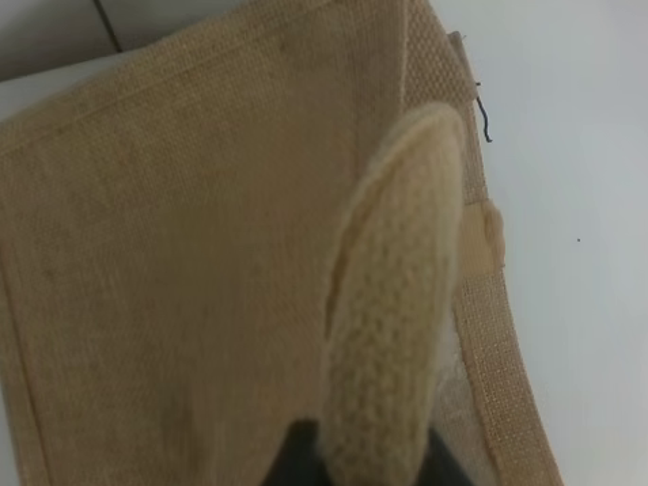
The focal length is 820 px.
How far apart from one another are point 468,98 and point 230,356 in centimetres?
19.1

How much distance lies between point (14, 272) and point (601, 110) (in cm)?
33.6

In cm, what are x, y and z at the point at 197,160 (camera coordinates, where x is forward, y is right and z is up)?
(40.9, -6.2, 4.0)

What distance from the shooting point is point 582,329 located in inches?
17.89

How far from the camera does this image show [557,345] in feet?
1.48

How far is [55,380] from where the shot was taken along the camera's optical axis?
425 millimetres

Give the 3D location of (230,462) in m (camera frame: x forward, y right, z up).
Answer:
(0.390, -0.045, -0.105)

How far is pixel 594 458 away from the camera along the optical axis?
0.44m

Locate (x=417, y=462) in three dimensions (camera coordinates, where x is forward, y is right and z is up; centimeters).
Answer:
(10.2, 1.2, -2.7)

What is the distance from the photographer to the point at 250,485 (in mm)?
384

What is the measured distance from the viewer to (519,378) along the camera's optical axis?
0.43 m

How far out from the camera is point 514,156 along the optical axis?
46.9cm

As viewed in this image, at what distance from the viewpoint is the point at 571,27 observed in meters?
0.48

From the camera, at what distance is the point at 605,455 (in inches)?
17.34

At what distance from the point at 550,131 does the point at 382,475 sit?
41.1cm

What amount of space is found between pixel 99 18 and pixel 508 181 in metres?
0.25

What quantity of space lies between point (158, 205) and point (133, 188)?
0.053 ft

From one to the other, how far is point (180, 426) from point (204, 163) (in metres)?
0.13
